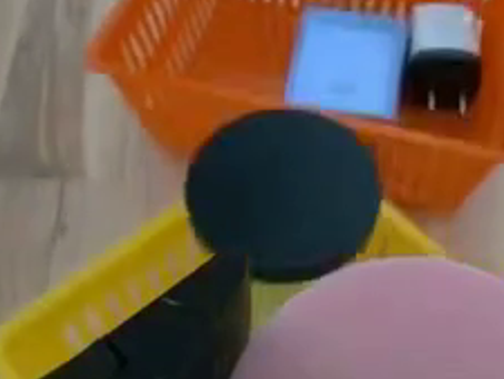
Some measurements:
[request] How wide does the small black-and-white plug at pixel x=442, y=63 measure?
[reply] around 2.9 cm
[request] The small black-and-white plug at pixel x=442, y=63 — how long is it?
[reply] around 4.6 cm
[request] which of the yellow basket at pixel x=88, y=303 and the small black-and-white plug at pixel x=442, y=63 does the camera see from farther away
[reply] the small black-and-white plug
